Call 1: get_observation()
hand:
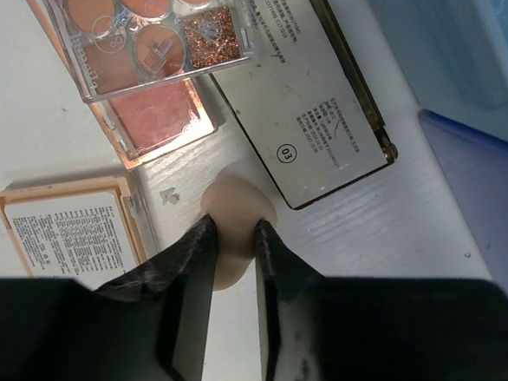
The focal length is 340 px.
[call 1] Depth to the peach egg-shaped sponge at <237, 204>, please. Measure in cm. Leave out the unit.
14.1
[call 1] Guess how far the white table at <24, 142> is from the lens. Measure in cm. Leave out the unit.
15.9
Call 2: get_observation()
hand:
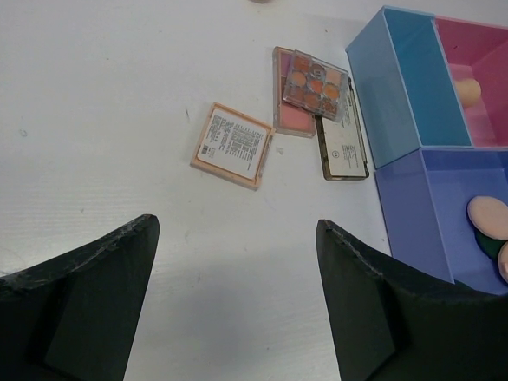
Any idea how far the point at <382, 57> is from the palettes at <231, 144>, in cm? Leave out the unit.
19.7
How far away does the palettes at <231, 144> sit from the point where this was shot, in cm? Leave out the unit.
33.3
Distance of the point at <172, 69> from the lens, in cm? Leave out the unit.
34.5
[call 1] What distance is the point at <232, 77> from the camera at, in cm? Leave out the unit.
13.3
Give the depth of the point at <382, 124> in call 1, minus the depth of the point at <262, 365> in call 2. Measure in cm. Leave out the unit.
-16.0
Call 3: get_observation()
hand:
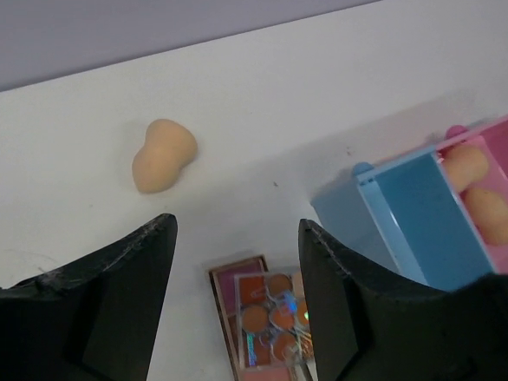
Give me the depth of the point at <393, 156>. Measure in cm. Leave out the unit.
33.1
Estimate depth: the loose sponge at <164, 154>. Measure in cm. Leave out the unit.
23.5
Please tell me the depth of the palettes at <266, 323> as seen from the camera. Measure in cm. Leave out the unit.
24.1
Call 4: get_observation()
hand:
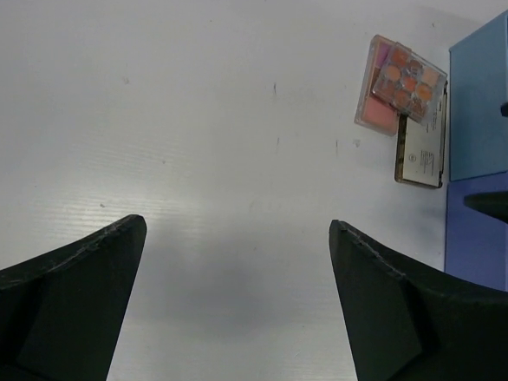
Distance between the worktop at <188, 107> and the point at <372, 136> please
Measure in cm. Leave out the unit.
19.5
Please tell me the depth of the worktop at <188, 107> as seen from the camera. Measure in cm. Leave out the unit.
31.9
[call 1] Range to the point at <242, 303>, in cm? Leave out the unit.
18.8
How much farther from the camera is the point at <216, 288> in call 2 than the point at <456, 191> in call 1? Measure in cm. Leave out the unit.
15.3
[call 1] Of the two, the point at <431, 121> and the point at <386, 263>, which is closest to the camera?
point at <431, 121>
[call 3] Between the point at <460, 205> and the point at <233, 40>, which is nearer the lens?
point at <460, 205>
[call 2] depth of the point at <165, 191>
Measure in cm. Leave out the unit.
31.0
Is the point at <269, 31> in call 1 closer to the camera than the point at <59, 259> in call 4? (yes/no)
No.
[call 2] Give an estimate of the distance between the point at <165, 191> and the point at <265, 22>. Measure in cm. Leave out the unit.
24.2
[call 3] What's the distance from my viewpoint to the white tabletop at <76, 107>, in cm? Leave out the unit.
25.8
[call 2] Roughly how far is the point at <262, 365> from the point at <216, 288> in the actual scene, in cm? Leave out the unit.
7.8
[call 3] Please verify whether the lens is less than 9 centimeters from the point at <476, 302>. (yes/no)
Yes.
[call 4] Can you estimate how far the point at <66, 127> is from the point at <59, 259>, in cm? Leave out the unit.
23.6
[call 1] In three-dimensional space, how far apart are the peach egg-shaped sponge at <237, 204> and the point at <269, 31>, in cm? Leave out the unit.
6.8
